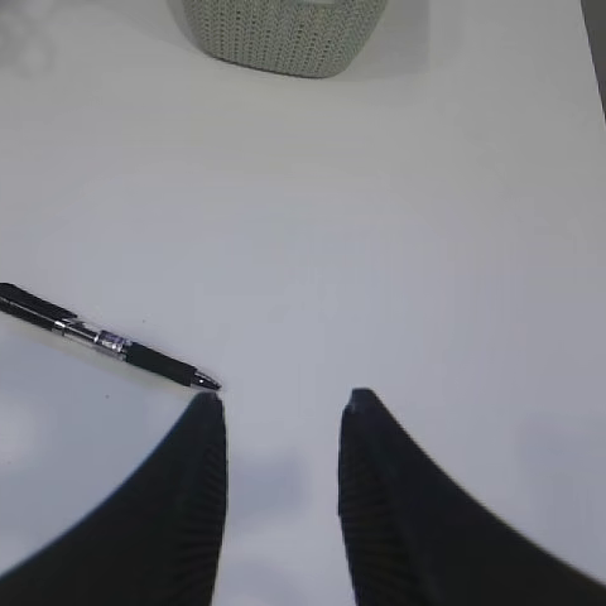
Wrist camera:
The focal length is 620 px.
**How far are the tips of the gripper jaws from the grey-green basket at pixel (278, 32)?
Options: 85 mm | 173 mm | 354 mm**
354 mm

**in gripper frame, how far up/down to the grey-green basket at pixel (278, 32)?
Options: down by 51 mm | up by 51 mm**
up by 51 mm

